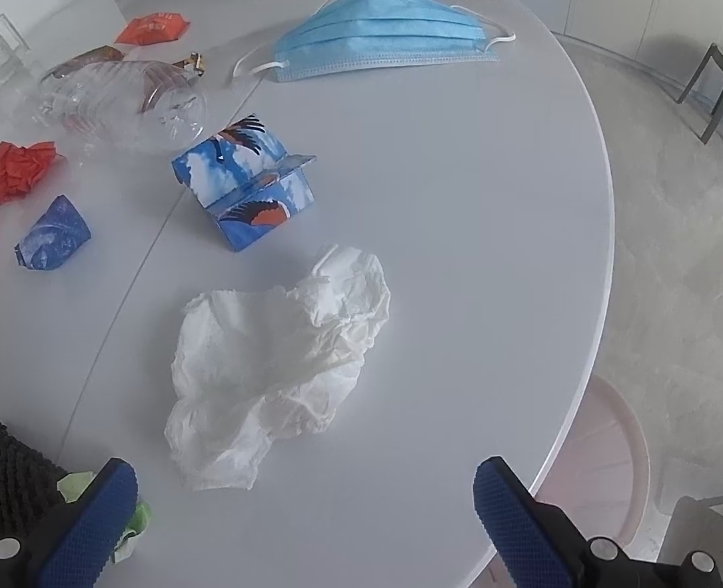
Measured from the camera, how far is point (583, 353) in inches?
6.59

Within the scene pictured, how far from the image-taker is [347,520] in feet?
0.471

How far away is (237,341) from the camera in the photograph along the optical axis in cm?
17.8

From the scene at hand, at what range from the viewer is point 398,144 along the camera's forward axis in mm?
230

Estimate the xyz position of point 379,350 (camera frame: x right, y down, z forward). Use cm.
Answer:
(0.8, 2.4, 17.5)

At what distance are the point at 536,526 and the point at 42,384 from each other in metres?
0.244

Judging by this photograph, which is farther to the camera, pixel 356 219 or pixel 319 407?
pixel 356 219

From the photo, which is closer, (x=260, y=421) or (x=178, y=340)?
(x=260, y=421)

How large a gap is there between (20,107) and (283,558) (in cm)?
58.2

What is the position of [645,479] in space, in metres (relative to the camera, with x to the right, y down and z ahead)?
(0.305, 0.175, 0.321)

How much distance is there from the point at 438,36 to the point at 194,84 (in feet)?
0.629

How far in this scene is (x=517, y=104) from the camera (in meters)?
0.245

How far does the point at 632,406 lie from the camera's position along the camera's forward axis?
85.4cm

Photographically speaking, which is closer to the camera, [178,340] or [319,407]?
[319,407]

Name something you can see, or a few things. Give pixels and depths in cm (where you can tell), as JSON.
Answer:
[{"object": "red paper ball", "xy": [20, 169], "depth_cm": 23.3}, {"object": "blue face mask", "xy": [382, 35], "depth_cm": 25.4}, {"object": "crushed clear bottle", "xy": [125, 108]}, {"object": "blue printed carton", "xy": [248, 181], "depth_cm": 18.1}, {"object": "white crumpled tissue", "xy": [278, 361], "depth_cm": 16.7}]

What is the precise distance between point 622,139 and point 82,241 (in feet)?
5.579

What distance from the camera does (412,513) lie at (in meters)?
0.143

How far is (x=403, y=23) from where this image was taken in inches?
9.97
